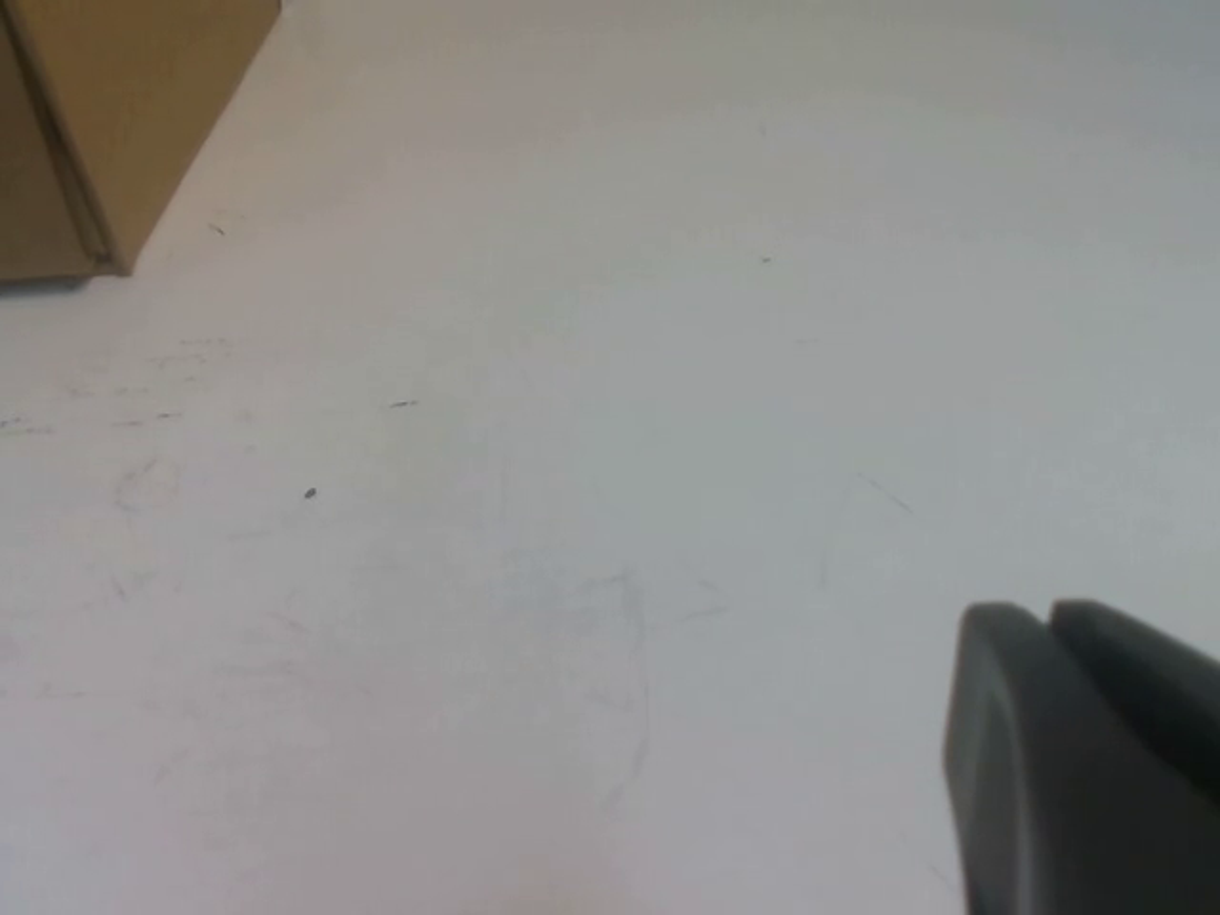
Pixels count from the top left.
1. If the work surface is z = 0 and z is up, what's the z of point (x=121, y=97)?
54mm.
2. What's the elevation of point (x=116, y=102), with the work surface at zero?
54mm.
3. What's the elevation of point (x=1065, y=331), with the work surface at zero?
0mm.
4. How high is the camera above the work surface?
223mm.
